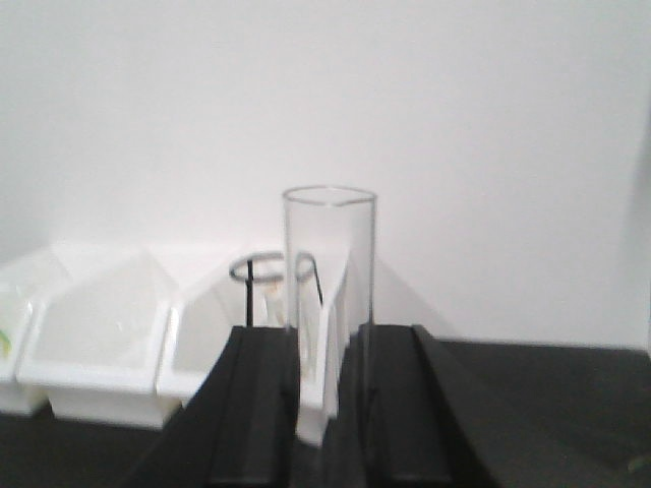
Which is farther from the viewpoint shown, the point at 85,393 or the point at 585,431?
the point at 85,393

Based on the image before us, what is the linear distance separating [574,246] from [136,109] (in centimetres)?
55.4

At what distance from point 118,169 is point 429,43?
0.431 metres

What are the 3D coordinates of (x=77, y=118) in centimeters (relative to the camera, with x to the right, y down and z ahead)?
(-33.0, -14.6, 67.8)

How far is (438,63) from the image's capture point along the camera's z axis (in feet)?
1.804

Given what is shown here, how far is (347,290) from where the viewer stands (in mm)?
109

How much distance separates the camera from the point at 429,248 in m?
0.600

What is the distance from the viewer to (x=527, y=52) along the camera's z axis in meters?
0.526

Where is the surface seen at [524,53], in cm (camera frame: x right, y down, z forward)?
(20.8, -18.2, 52.7)

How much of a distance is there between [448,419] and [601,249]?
55.3 centimetres

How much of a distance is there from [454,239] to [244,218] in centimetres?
26.5

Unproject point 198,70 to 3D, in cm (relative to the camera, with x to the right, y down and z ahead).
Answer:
(-15.4, -19.3, 61.9)

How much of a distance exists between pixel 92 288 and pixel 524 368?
0.490 metres

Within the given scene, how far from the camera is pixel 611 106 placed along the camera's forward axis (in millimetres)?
519

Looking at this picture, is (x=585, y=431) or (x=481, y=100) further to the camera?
(x=481, y=100)

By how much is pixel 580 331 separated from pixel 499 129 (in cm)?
24.9

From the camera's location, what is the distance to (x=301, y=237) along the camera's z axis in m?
0.119

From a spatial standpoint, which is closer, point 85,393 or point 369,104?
point 85,393

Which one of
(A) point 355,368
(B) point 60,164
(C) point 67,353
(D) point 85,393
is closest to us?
(A) point 355,368

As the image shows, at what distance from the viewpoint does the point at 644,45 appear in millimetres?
499

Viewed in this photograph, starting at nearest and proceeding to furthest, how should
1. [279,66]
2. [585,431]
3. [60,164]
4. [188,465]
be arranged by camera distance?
[188,465] → [585,431] → [279,66] → [60,164]

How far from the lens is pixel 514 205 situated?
1.854ft

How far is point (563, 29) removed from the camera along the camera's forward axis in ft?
1.685
